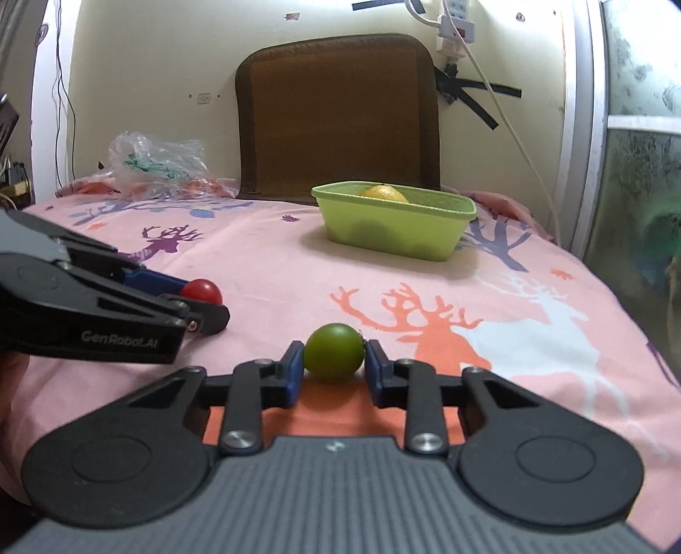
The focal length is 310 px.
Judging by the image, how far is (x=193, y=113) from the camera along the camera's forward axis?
1.965 feet

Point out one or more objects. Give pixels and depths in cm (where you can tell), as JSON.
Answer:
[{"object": "white cable", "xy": [514, 136]}, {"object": "red fruit", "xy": [201, 291], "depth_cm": 18.1}, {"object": "small green fruit", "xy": [334, 356], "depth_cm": 13.4}, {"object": "tub", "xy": [393, 225], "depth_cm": 29.6}, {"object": "crumpled clear plastic bag", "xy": [155, 164]}]

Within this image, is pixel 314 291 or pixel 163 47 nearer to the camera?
pixel 314 291

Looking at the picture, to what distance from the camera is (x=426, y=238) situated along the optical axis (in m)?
0.292

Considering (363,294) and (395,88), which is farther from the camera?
(395,88)

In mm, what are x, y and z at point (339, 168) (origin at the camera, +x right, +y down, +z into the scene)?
(14, -195, 569)

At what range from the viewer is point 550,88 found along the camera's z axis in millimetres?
436

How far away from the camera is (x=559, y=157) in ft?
1.589

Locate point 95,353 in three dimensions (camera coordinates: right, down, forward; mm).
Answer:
(-83, 28, 86)

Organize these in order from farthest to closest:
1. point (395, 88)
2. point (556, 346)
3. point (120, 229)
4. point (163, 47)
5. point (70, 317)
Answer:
point (163, 47) → point (395, 88) → point (120, 229) → point (556, 346) → point (70, 317)

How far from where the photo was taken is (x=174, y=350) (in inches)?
4.63

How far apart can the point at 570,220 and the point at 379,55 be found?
1.572 feet

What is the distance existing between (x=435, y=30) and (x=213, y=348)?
0.625 m

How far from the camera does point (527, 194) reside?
529 millimetres

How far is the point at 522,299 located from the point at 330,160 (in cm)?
43.8

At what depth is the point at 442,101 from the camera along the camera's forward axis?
501mm

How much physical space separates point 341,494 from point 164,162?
0.665m

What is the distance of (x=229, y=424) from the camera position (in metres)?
0.062
